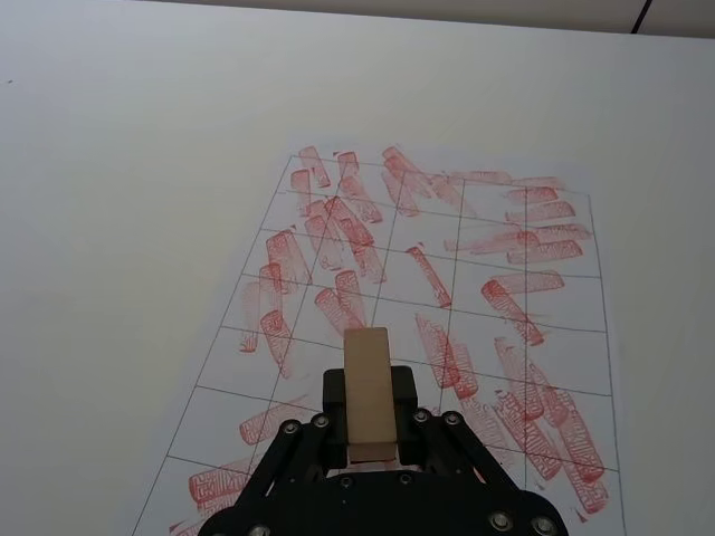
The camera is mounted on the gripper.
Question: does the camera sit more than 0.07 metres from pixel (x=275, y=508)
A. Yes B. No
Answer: A

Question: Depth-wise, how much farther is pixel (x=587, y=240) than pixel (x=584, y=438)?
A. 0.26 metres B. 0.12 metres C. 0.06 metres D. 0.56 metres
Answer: C

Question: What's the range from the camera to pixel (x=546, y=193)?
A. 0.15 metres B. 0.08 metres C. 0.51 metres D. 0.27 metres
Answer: D

